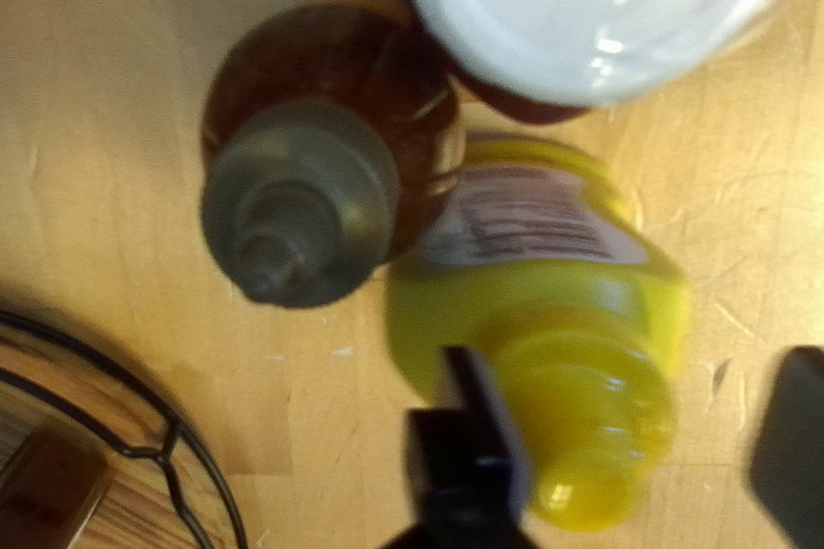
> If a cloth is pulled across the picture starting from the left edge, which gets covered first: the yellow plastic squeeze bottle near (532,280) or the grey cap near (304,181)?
the grey cap
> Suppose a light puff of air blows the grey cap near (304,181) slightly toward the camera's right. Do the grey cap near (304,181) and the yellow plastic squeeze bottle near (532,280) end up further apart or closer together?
closer together
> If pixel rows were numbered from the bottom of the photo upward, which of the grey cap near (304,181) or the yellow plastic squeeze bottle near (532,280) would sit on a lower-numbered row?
the yellow plastic squeeze bottle
